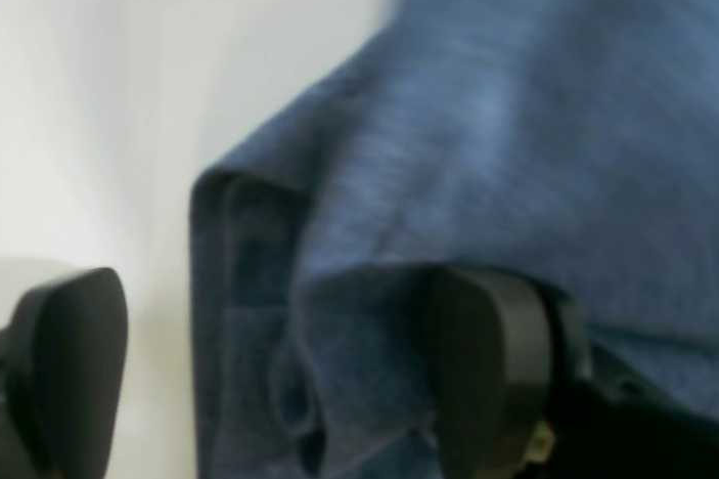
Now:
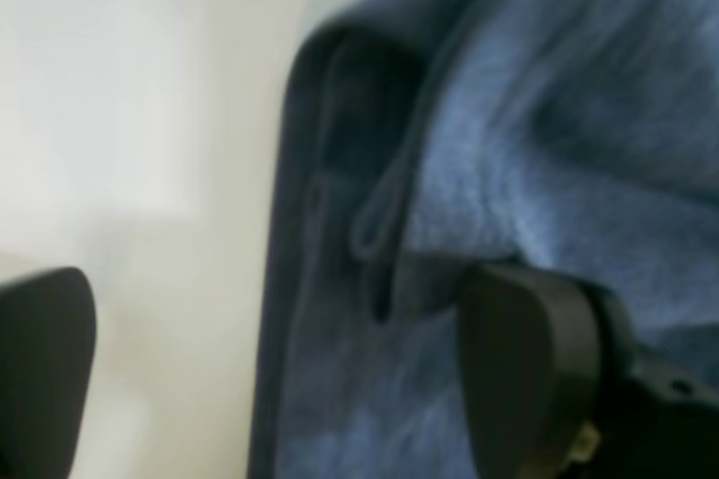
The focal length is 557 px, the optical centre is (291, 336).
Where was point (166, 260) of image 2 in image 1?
[160, 412]
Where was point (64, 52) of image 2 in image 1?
[46, 245]
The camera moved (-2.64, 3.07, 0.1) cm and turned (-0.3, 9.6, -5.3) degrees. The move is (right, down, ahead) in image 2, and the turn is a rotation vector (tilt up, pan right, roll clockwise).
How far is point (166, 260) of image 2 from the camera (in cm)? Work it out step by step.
Match in image 1: (160, 412)
Lens distortion: small
Without the rotation = (160, 412) rotated by (0.3, -9.6, 5.3) degrees = (50, 396)
Disparity in y = 396 − 260 = 136 px
Pixels from centre = 396 − 336 = 60 px
Depth = (focal length × move down − pixels from centre × move ahead) ÷ disparity = (557 × 3.07 − 60 × 0.1) ÷ 136 = (1709.99 − 6) ÷ 136 = 1703.99 ÷ 136 = 12.5 cm
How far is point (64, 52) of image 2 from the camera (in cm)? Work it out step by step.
Match in image 1: (46, 245)
Lens distortion: small
Without the rotation = (46, 245) rotated by (0.3, -9.6, 5.3) degrees = (-65, 204)
Disparity in y = 204 − 52 = 152 px
Pixels from centre = 204 − 336 = -132 px
Depth = (focal length × move down − pixels from centre × move ahead) ÷ disparity = (557 × 3.07 − (-132) × 0.1) ÷ 152 = (1709.99 − (-13.2)) ÷ 152 = 1723.19 ÷ 152 = 11.3 cm
